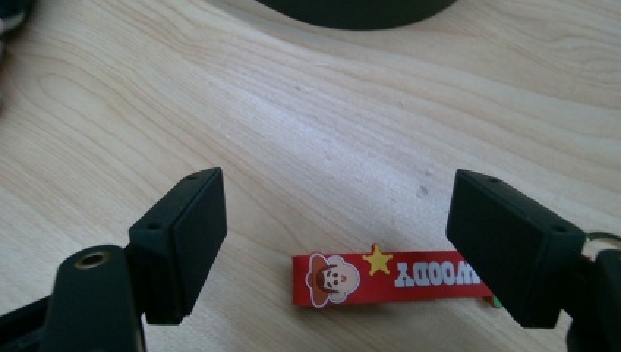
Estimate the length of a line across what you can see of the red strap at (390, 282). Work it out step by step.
Actual span ~ 1.5 cm
Opposite edges: (389, 253), (392, 301)
Apparent span = sqrt((392 - 389)**2 + (301 - 253)**2) = 48 px
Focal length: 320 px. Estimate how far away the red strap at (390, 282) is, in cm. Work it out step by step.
Depth = focal length * actual span / apparent span = 320 * 1.5 / 48 = 10.0 cm
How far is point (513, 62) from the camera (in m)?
0.15
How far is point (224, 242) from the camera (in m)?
0.12
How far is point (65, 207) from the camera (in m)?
0.13
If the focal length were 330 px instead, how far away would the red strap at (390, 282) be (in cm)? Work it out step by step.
Depth = focal length * actual span / apparent span = 330 * 1.5 / 48 = 10.3 cm
